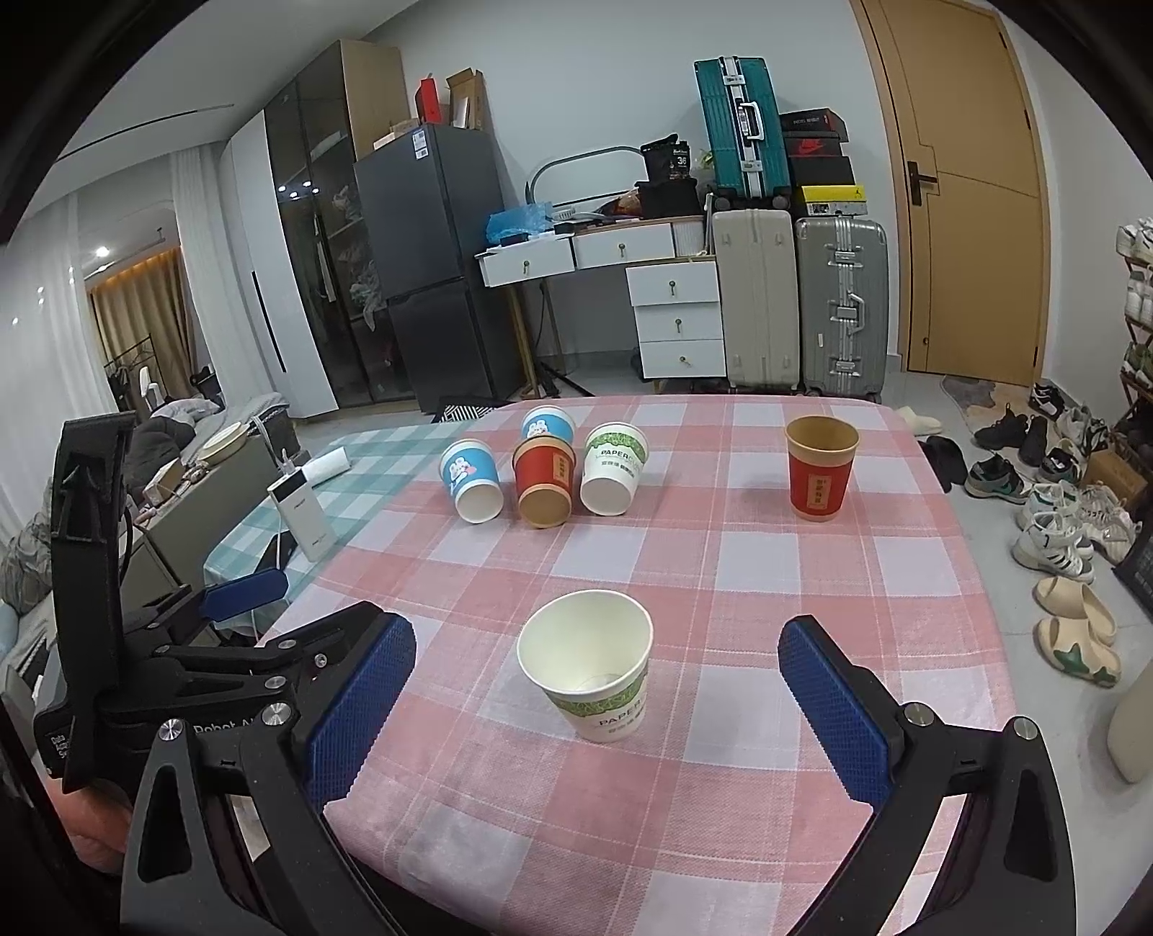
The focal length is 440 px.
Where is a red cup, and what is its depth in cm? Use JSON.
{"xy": [542, 459], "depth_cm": 46.7}
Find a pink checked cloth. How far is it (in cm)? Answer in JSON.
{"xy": [718, 817], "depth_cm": 20.1}
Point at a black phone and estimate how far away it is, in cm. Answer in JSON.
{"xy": [274, 557], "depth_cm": 66.4}
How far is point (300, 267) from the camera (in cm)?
203.6
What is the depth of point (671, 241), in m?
1.465
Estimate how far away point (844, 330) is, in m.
1.386
